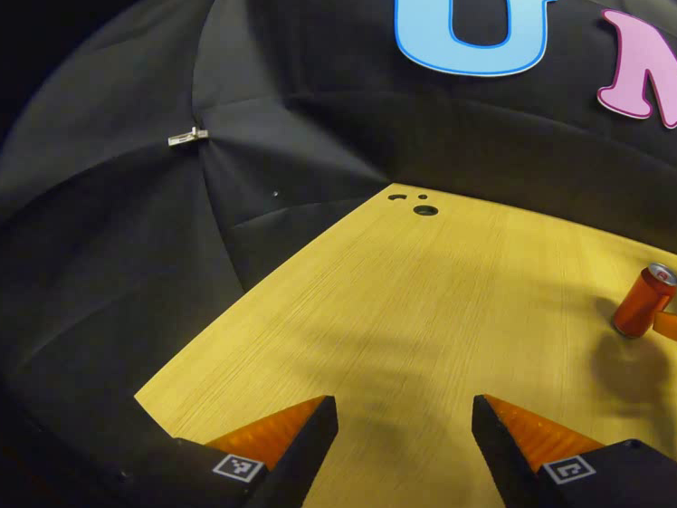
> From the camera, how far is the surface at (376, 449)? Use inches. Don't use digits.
eight inches
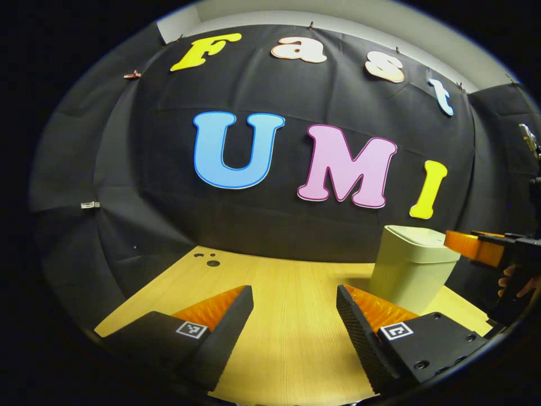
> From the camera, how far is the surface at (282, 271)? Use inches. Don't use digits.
twenty-seven inches
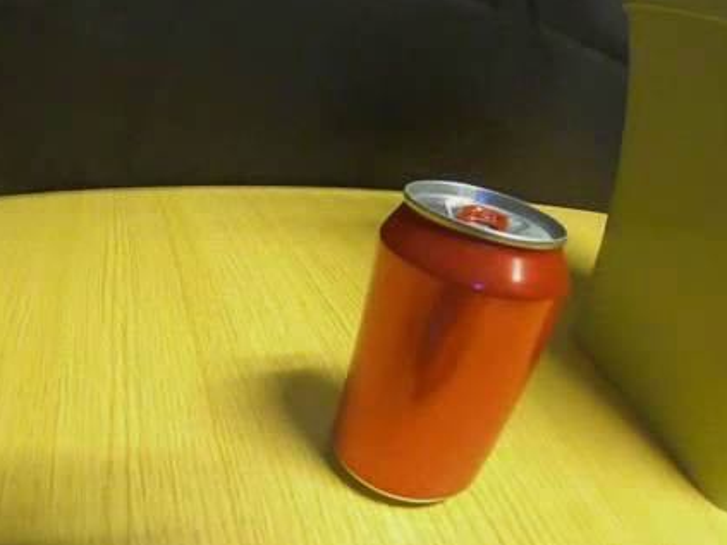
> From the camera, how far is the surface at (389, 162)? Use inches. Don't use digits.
twenty-one inches
